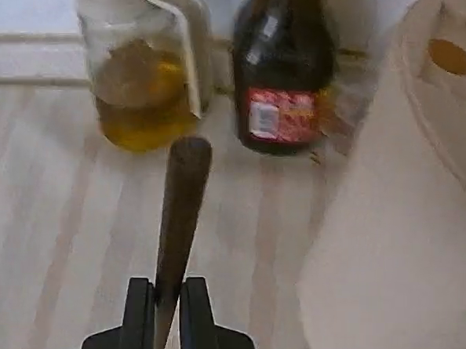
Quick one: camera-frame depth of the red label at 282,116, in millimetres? Somewhere near 320 mm.
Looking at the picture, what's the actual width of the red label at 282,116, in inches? I'd estimate 1.9 in.
